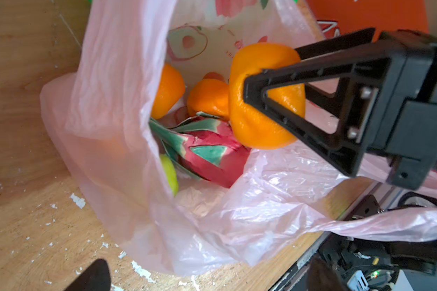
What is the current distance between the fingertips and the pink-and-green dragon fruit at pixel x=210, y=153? About 19.7 cm
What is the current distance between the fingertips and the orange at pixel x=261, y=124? About 11.8 cm
